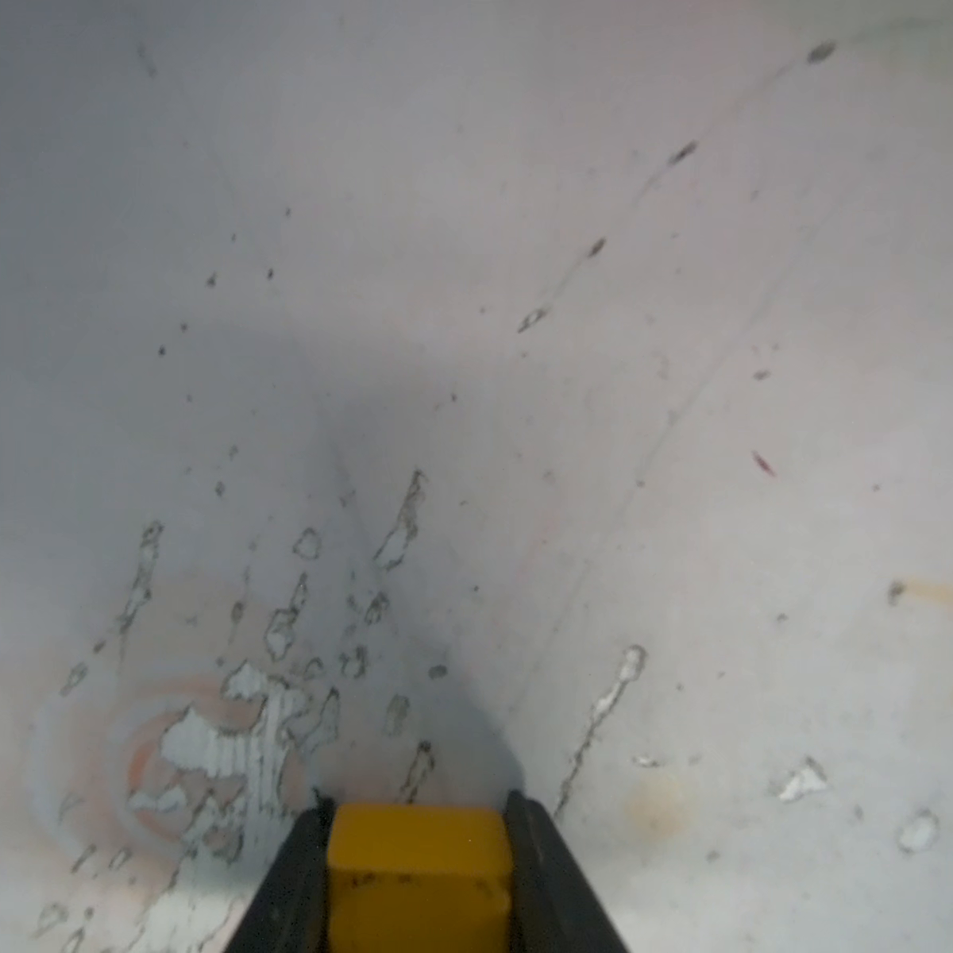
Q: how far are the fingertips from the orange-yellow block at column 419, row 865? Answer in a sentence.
It's 1.7 cm.
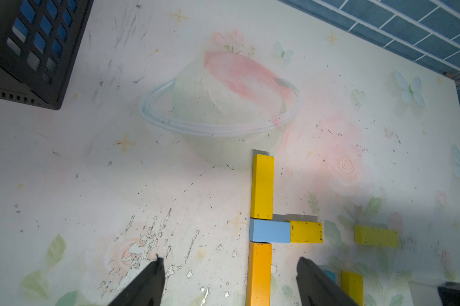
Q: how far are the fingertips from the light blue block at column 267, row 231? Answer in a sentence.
It's 16.6 cm.
